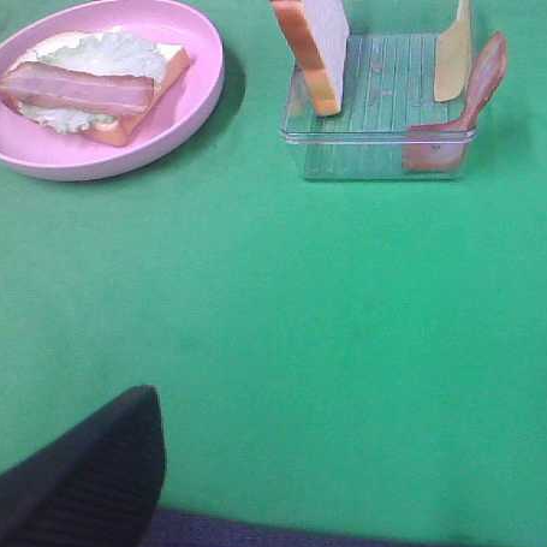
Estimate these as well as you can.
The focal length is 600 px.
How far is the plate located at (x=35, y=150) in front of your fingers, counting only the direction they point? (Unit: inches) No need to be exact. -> 15in
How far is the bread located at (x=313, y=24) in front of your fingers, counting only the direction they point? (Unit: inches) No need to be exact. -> 14in
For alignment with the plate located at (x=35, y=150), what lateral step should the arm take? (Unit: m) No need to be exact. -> left: 0.24m
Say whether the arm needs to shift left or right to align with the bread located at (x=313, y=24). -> left
